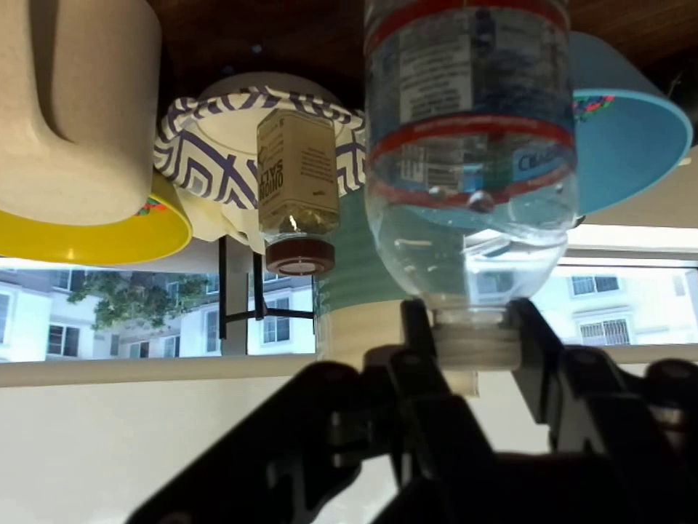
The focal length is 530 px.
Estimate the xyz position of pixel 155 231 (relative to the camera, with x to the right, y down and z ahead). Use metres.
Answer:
(-0.152, -0.024, 0.429)

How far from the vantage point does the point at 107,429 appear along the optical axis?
30.31 inches

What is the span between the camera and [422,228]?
0.15 meters

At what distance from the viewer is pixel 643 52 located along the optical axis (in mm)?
321

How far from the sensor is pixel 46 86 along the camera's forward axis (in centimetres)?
23.9

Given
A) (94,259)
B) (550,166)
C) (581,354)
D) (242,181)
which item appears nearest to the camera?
(581,354)

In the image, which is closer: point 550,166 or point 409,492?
point 409,492

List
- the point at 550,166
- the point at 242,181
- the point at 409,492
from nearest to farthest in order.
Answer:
the point at 409,492, the point at 550,166, the point at 242,181

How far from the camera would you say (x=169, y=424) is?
30.88 inches

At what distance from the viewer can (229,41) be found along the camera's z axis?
313 mm

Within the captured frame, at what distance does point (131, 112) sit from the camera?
272 mm

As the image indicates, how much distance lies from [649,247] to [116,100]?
1.25 metres

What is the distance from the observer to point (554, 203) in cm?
14.6

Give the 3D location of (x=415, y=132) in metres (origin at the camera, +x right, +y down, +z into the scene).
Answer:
(0.019, -0.036, 0.150)

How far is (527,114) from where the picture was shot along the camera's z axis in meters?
0.14

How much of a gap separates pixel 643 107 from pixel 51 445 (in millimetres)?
812

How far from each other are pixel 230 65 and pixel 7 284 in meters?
0.97

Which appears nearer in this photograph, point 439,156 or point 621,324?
point 439,156

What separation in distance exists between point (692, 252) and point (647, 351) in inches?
15.71

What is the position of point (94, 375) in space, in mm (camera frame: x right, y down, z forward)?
(-362, 162, 779)

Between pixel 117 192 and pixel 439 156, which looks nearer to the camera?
pixel 439 156

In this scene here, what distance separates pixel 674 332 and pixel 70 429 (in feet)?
4.26

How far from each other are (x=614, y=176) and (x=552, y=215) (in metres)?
0.23
